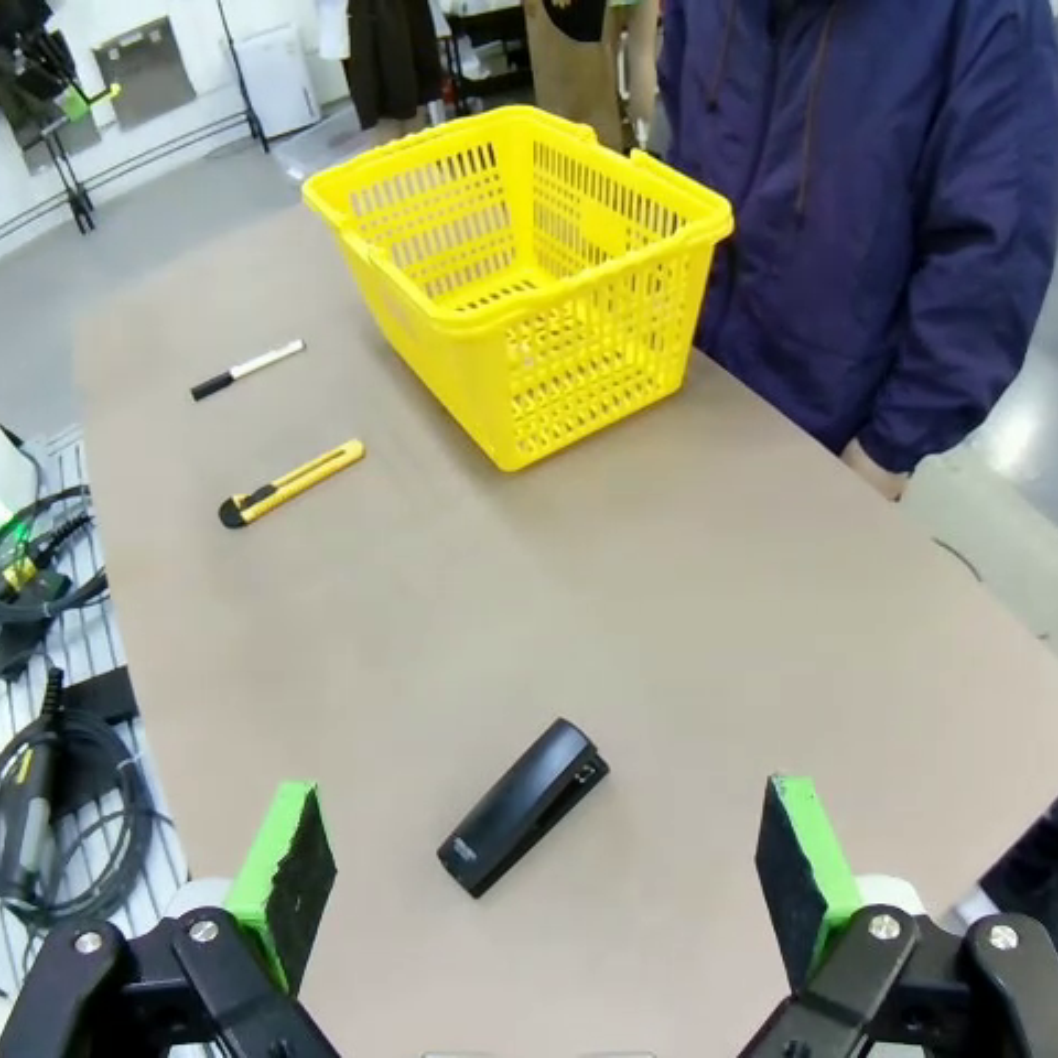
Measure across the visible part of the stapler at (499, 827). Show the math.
Physical size ≈ 11.3 cm
Edge pixels: (452, 875), (588, 739)
Apparent size = sqrt((588 - 452)^2 + (875 - 739)^2) = 192 px
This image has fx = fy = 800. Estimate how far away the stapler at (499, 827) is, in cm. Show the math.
Depth = focal length * physical size / apparent size = 800 * 11.3 / 192 = 47.1 cm
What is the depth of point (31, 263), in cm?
322.3
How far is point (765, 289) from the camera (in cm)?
75.7
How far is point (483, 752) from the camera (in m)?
0.518
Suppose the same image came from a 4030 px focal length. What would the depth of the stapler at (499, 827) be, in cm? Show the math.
Depth = focal length * physical size / apparent size = 4030 * 11.3 / 192 = 237.2 cm
